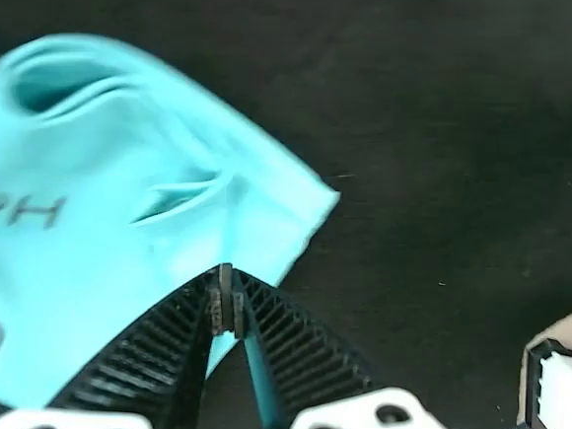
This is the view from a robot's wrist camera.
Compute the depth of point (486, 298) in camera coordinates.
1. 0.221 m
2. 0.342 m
1. 0.221 m
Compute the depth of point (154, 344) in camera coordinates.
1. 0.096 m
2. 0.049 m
1. 0.096 m
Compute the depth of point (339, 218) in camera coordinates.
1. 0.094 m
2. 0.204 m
2. 0.204 m
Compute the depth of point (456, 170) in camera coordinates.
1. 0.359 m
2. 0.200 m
2. 0.200 m
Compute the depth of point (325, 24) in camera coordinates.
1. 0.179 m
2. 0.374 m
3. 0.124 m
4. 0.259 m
1. 0.179 m
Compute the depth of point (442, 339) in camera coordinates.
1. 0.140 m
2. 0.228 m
2. 0.228 m
